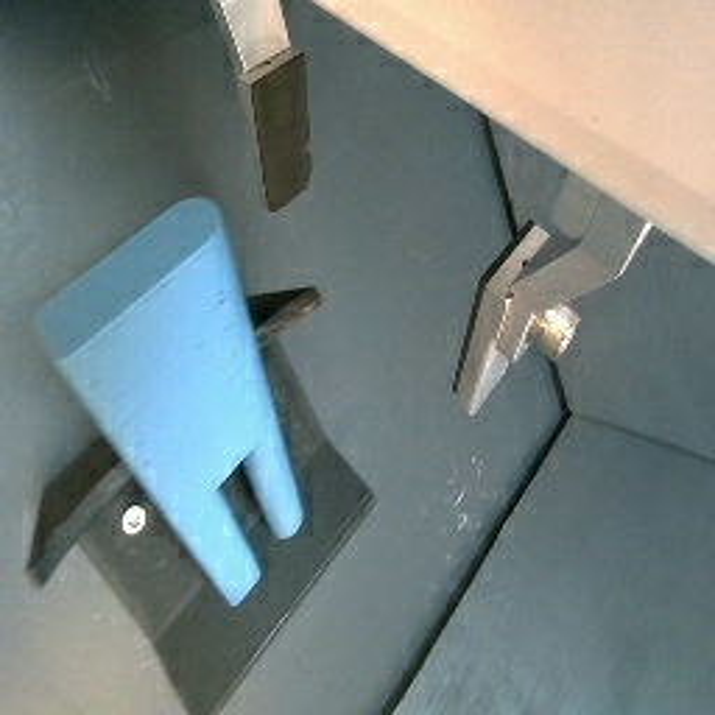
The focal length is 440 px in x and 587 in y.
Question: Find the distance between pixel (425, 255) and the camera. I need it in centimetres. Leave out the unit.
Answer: 30.6

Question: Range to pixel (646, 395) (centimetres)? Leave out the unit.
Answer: 37.1

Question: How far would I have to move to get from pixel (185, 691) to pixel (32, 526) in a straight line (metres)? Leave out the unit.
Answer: 0.089

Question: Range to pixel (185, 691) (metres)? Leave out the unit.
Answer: 0.203

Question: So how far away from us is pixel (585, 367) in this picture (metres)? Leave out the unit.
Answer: 0.374

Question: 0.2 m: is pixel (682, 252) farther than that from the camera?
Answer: yes

